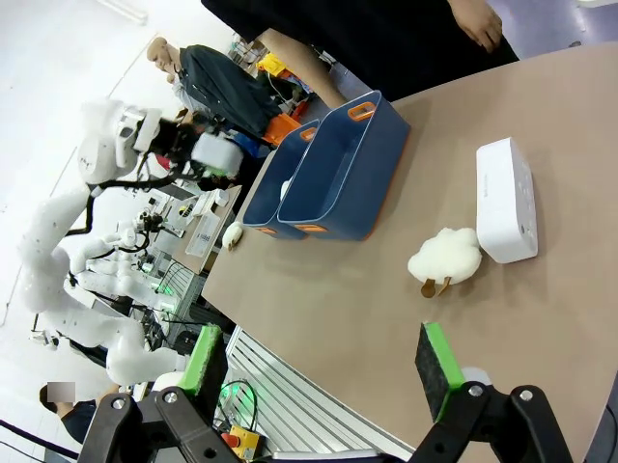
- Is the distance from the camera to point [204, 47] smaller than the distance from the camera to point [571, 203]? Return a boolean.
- false
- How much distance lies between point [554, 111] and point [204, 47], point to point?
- 1.973 m
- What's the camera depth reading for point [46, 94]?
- 3.335 m
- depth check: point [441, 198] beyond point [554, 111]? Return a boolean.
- true
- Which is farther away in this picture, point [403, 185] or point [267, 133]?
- point [267, 133]
